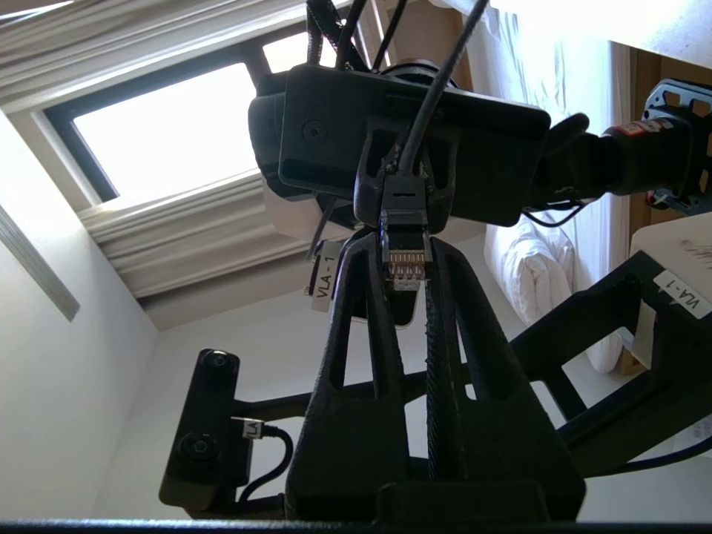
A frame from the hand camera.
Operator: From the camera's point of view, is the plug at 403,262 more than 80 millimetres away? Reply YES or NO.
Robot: YES
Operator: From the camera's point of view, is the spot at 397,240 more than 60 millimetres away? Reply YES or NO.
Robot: YES
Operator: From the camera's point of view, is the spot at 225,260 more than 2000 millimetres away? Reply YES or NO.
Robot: YES
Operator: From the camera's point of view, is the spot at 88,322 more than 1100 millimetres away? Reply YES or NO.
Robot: YES
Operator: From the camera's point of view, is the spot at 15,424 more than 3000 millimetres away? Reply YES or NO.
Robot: NO
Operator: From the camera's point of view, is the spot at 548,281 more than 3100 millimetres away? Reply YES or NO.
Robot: NO
